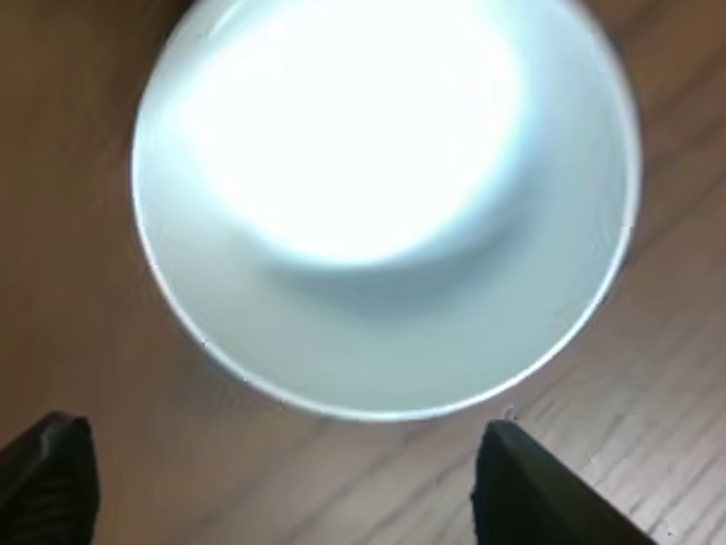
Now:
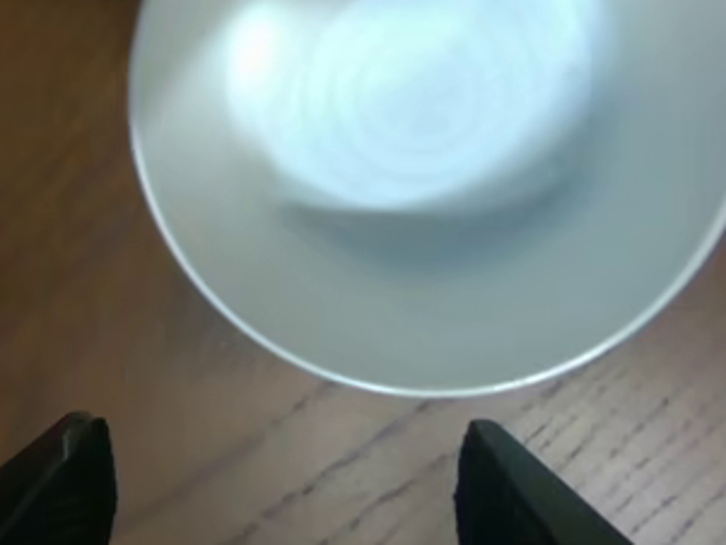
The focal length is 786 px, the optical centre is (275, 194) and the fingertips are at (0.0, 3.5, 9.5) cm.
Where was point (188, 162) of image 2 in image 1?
[186, 231]
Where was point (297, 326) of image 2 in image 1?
[285, 365]
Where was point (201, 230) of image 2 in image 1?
[197, 290]
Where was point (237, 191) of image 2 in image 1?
[228, 258]
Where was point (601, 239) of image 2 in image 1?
[536, 279]
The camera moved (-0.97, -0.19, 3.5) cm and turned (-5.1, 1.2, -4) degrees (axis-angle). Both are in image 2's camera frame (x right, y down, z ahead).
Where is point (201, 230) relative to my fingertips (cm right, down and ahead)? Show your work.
Match in image 1: (197, 290)
Lens distortion: small
Without the rotation = (197, 290) rotated by (5.1, -1.2, 4) degrees = (177, 214)
Shift in x = 177 - 201 = -24 px
Pixels from centre = 177 - 275 = -98 px
Depth = (focal length * move right - pixels from centre * move ahead) / shift = (786 * (-0.97) - (-98) * 3.5) / (-24) = (-762.42 - (-343)) / (-24) = -419.42 / (-24) = 17.5 cm
Right of the camera = (x - centre x) * depth / focal length = (201 - 275) * 17.5 / 786 = -1.6 cm
Down from the camera = (y - centre y) * depth / focal length = (230 - 194) * 17.5 / 786 = 0.8 cm
From the fingertips = (right, down, depth) - fingertips = (-1.6, 0.8, 17.5) - (0.0, 3.5, 9.5) = (-1.6, -2.7, 8.0) cm
Between the fingers? no
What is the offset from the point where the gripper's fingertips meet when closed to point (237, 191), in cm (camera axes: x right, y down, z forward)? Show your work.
Match in image 1: (228, 258)
Lens distortion: small
Without the rotation = (228, 258) rotated by (5.1, -1.2, 4) degrees = (210, 184)
Shift in x = 210 - 237 = -27 px
Pixels from centre = 210 - 275 = -65 px
Depth = (focal length * move right - pixels from centre * move ahead) / shift = (786 * (-0.97) - (-65) * 3.5) / (-27) = (-762.42 - (-227.5)) / (-27) = -534.92 / (-27) = 19.8 cm
Right of the camera = (x - centre x) * depth / focal length = (237 - 275) * 19.8 / 786 = -1.0 cm
Down from the camera = (y - centre y) * depth / focal length = (191 - 194) * 19.8 / 786 = -0.1 cm
From the fingertips = (right, down, depth) - fingertips = (-1.0, -0.1, 19.8) - (0.0, 3.5, 9.5) = (-1.0, -3.6, 10.3) cm
Between the fingers? no
